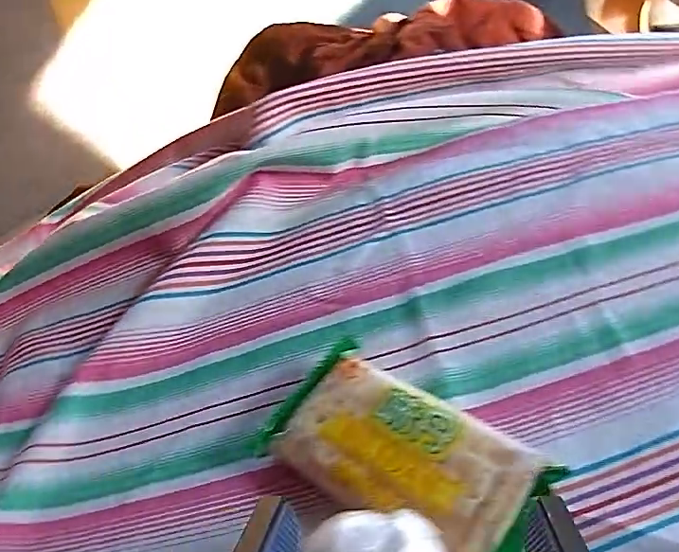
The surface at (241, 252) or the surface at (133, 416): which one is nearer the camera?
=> The surface at (133, 416)
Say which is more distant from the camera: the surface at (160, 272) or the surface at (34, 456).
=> The surface at (160, 272)
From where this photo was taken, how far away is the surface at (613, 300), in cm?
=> 23.5 cm
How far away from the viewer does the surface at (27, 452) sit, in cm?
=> 25.2 cm
